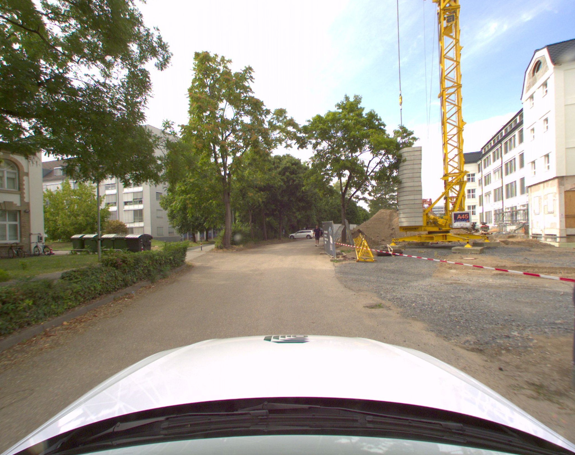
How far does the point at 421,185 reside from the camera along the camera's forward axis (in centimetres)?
1732

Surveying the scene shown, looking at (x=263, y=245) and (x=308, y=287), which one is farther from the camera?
(x=263, y=245)

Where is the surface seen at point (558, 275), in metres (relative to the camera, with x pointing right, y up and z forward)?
(2.79, -0.49, 2.82)

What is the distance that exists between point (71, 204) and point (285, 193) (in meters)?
27.5

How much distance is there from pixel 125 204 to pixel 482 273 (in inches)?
2112

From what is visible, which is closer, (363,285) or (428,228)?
(363,285)

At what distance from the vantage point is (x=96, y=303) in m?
5.34

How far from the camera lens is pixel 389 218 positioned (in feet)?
106

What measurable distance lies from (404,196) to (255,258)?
1054 cm

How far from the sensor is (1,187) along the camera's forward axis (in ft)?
60.5

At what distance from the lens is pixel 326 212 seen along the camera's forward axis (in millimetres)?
68669

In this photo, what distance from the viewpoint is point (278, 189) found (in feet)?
87.8

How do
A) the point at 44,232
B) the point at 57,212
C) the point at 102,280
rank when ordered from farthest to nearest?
the point at 57,212 → the point at 44,232 → the point at 102,280

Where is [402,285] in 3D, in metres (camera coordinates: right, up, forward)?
(3.24, -1.63, 7.65)

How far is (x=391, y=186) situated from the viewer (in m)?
75.6

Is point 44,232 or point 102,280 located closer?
point 102,280

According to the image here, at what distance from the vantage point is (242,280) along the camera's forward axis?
8501 millimetres

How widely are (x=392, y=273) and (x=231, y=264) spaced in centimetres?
679

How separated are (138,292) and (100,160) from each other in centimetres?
320

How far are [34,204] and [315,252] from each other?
2083cm

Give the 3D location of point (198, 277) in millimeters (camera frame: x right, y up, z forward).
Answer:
(-2948, -1650, 8914)

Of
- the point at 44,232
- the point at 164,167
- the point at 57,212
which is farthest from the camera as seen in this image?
the point at 57,212

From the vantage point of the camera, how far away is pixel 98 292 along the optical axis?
18.2ft
